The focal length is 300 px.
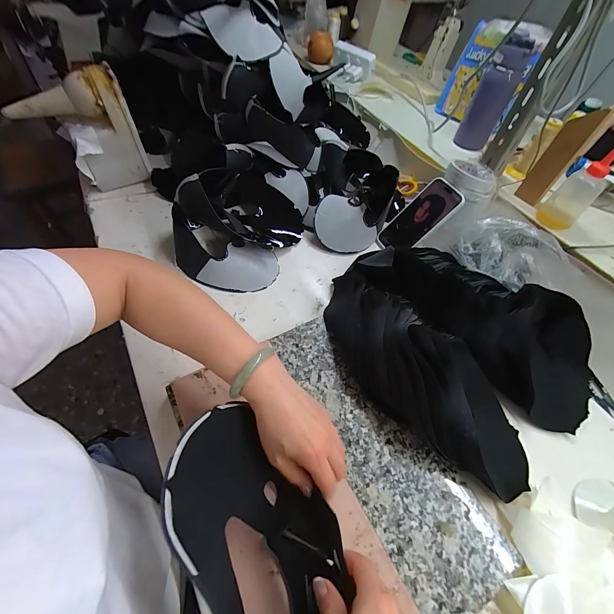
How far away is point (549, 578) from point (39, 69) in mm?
2225

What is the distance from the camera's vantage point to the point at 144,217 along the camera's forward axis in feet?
2.027

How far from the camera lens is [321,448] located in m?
0.295

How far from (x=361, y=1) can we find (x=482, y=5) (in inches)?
17.28

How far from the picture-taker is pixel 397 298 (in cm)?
41.8

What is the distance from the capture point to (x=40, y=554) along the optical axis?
0.185 metres

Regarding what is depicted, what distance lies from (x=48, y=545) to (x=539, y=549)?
18.20 inches

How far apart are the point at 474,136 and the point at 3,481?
39.37 inches

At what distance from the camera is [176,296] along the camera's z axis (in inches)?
12.16

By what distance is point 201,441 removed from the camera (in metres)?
0.295

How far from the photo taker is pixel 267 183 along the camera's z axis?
2.057ft

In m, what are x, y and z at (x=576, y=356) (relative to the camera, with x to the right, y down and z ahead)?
(0.426, 0.078, 0.470)

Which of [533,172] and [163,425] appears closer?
[163,425]

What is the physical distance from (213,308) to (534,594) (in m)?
0.455

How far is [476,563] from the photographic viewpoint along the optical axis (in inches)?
12.66

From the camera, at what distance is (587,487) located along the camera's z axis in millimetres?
399

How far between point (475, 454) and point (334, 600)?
0.206 m

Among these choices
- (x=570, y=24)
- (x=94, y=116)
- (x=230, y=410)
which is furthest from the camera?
(x=94, y=116)

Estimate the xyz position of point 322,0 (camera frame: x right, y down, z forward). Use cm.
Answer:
(6.2, -118.5, 115.1)

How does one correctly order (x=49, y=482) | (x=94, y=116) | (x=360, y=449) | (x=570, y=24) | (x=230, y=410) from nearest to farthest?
(x=49, y=482), (x=230, y=410), (x=360, y=449), (x=570, y=24), (x=94, y=116)

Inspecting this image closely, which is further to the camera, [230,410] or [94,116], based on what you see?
[94,116]

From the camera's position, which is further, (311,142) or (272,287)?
(311,142)

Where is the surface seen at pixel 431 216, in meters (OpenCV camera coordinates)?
(0.242, -0.176, 0.575)
